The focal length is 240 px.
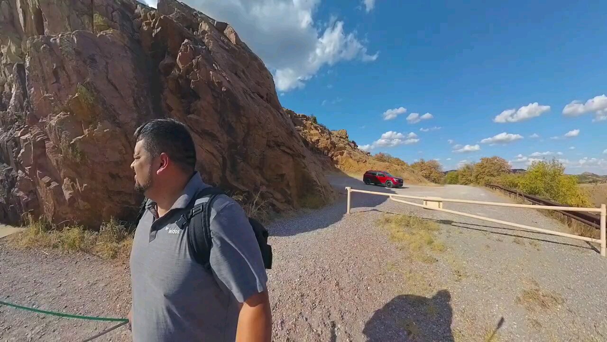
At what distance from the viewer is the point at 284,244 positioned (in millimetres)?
6258

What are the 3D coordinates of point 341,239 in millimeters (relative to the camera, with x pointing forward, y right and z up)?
(6441, 1006, -1806)

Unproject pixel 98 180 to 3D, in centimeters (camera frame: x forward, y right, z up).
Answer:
(636, -532, -24)

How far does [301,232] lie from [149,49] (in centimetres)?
815

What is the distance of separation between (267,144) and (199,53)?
4030 millimetres

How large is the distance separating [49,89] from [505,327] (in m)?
10.8

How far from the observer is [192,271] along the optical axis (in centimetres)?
118

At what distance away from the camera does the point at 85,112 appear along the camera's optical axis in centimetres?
636

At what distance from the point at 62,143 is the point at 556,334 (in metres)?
10.2

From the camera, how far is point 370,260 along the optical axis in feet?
17.2

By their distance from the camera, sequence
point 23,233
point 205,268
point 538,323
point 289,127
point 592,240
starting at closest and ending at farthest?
1. point 205,268
2. point 538,323
3. point 592,240
4. point 23,233
5. point 289,127

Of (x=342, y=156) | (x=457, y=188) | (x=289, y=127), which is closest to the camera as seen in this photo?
(x=289, y=127)

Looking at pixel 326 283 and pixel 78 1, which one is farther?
pixel 78 1

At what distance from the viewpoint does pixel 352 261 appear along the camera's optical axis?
521cm

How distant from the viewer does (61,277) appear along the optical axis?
14.7 feet

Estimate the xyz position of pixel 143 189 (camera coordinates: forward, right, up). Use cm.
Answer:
(143, -93, -11)

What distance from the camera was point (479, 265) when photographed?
4.86 m

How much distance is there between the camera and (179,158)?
139 centimetres

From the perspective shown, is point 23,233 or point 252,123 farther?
point 252,123

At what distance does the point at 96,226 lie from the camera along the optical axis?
6348 mm

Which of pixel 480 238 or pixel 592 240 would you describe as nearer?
pixel 592 240

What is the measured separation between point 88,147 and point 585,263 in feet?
37.1

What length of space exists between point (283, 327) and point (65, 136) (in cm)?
698
